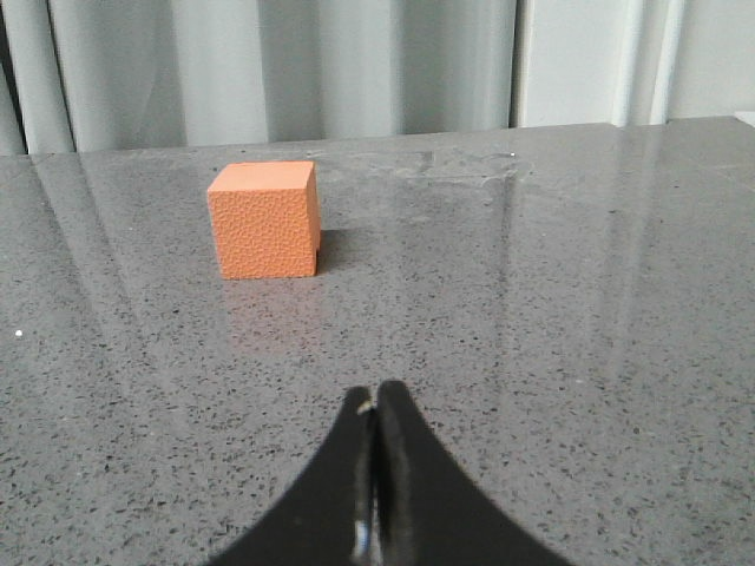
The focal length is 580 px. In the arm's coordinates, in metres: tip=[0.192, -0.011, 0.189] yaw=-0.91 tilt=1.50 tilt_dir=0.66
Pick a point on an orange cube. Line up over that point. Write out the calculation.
Orange cube: at (263, 203)
Where the gripper would land: below the picture
Error right in the picture ≈ -0.073 m
Error up in the picture ≈ 0.242 m
Picture right, in the arm's axes = (cos(yaw), sin(yaw)) = (cos(-0.91), sin(-0.91)) = (0.614, -0.790)
Picture up, in the arm's axes = (-sin(yaw), cos(yaw)) = (0.790, 0.614)
Move = error right * picture right + error up * picture up = -0.073 * (0.614, -0.790) + 0.242 * (0.790, 0.614) = (0.146, 0.206) m
Goal = tip + move = (0.192, -0.011) + (0.146, 0.206) = (0.338, 0.195) m
Distance to move = sqrt(0.146^2 + 0.206^2) = 0.252 m
Lined up before moving (within 0.02 m)? 0.252 >= 0.02, so no
